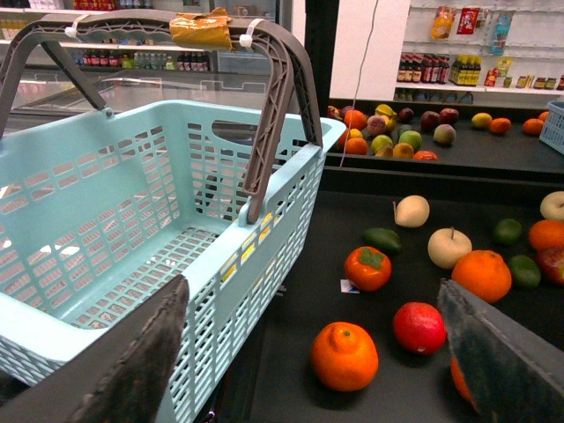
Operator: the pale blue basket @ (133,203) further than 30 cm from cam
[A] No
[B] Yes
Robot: [B] Yes
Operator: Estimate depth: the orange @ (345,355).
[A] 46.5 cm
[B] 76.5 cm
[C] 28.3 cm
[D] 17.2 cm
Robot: [A] 46.5 cm
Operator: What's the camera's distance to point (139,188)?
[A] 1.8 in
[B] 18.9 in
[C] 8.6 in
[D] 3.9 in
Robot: [B] 18.9 in
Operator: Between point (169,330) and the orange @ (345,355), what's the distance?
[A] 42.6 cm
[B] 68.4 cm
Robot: [A] 42.6 cm
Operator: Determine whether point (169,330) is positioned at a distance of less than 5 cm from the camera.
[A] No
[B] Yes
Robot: [A] No
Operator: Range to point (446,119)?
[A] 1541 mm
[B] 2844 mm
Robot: [A] 1541 mm
